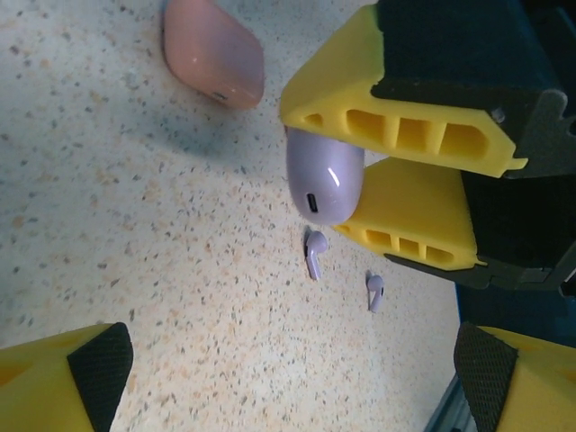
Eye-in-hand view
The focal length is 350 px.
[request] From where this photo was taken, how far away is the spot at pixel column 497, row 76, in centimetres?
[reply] It's 7.0 centimetres away.
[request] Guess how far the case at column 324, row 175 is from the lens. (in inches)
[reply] 4.1 inches from the camera.
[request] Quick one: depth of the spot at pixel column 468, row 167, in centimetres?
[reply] Approximately 8.6 centimetres.
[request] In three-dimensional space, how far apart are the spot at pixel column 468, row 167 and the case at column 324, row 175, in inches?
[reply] Estimated: 1.5 inches.
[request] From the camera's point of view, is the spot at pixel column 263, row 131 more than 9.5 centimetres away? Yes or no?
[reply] yes
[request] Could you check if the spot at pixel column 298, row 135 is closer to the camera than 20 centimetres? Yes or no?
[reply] yes
